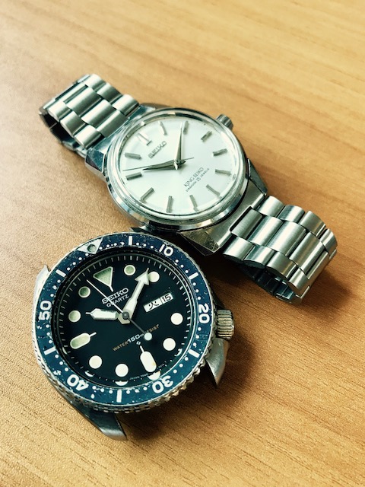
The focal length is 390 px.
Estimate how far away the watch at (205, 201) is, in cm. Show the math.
Endpoints: (91, 75), (299, 300)
Physical size ≈ 8.2 cm
Size in the image = √((299 − 91)² + (300 − 75)²) = 306 px
Distance from the camera = focal length × physical size / size in the image = 390 × 8.2 / 306 = 10.5 cm
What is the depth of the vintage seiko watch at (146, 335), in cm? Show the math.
Endpoints: (46, 377), (208, 282)
Physical size ≈ 4.4 cm
Size in the image = √((208 − 46)² + (377 − 282)²) = 188 px
Distance from the camera = focal length × physical size / size in the image = 390 × 4.4 / 188 = 9.1 cm
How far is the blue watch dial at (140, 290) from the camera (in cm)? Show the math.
Endpoints: (32, 323), (216, 323)
Physical size ≈ 4.1 cm
Size in the image = 216 − 32 = 184 px
Distance from the camera = focal length × physical size / size in the image = 390 × 4.1 / 184 = 8.7 cm
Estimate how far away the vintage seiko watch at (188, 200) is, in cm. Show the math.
Endpoints: (93, 75), (300, 300)
Physical size ≈ 8.2 cm
Size in the image = √((300 − 93)² + (300 − 75)²) = 306 px
Distance from the camera = focal length × physical size / size in the image = 390 × 8.2 / 306 = 10.5 cm
